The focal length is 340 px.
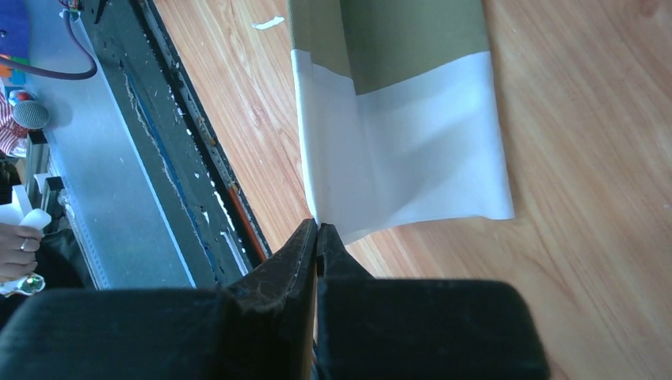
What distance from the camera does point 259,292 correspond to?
0.249 feet

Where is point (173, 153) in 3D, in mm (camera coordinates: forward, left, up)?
(367, 173, 37)

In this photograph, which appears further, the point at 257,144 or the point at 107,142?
the point at 107,142

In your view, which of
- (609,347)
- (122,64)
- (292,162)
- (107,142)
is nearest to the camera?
(609,347)

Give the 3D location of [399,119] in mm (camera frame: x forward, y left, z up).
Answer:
(177, -35, 35)

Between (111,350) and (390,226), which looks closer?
(111,350)

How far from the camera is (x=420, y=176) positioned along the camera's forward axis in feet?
0.578

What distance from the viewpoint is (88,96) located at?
1.618 ft

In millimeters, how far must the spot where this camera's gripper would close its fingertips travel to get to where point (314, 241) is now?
30

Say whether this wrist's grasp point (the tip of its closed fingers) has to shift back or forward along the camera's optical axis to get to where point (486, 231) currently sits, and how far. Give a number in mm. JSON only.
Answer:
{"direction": "forward", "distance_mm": 19}

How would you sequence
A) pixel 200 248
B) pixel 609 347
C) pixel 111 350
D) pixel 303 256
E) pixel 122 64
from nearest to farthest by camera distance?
pixel 111 350, pixel 303 256, pixel 609 347, pixel 200 248, pixel 122 64

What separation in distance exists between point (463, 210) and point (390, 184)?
0.129 ft

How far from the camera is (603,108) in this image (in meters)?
0.130

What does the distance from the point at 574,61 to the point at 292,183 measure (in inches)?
7.10

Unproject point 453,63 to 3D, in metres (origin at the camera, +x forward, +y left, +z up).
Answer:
(0.159, -0.057, 0.058)

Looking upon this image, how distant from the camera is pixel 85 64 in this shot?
477 millimetres

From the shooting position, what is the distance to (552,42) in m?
0.137

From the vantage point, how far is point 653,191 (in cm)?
12.6

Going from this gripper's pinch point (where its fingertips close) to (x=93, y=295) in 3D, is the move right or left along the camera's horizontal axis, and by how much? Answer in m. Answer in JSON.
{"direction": "left", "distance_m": 0.018}

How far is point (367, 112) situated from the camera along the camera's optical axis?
0.599 ft

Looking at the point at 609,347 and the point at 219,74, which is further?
the point at 219,74

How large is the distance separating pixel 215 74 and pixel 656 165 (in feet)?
0.939

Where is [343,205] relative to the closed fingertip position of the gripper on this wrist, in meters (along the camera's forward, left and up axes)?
(0.015, -0.011, 0.010)

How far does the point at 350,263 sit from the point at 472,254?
0.105 metres

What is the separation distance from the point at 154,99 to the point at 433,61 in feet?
1.052

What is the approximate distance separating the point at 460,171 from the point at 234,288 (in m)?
0.125

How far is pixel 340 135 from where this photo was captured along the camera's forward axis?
0.545 ft
